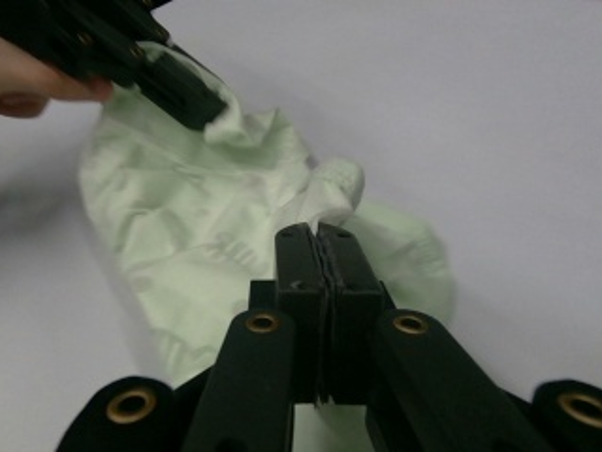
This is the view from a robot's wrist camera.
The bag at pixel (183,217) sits 8 in from the camera.
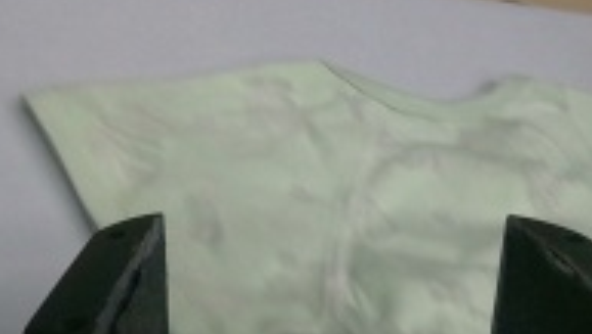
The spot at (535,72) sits 13 in from the camera.
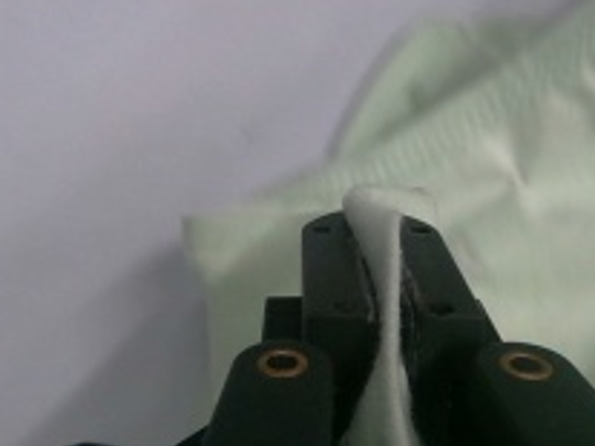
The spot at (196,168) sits 7 in from the camera.
